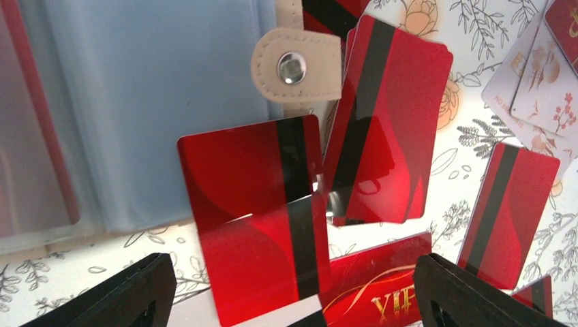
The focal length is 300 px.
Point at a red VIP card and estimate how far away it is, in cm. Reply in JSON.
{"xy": [251, 165], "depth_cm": 11.2}
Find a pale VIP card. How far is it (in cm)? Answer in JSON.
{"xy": [546, 143], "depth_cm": 16.9}
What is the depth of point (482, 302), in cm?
6.2
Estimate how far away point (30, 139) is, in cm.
9.1
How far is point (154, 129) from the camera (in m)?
0.099
